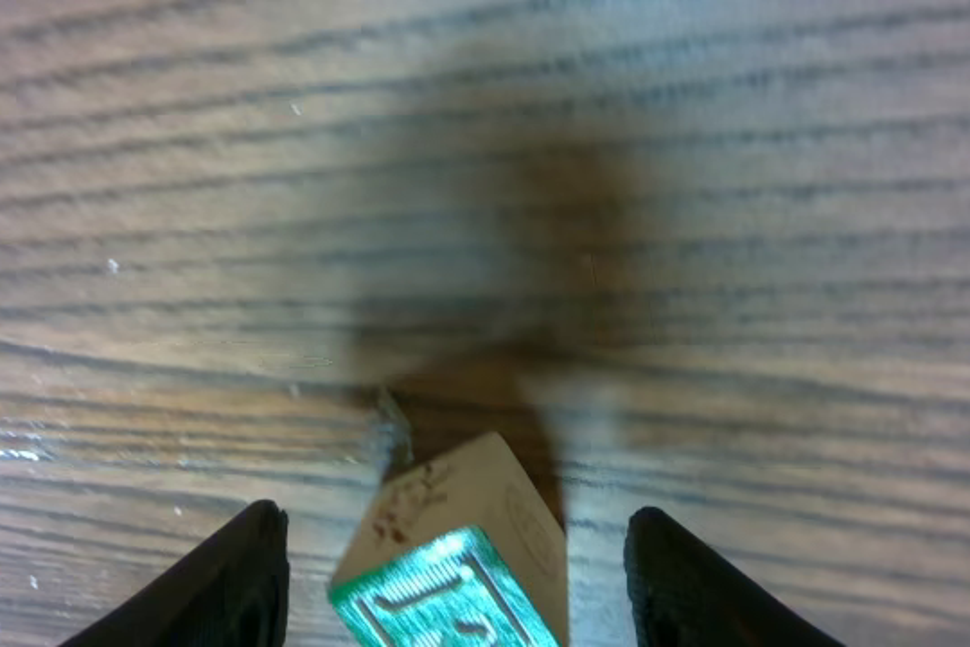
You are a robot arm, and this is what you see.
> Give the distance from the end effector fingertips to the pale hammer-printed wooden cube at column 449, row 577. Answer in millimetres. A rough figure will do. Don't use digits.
nine millimetres
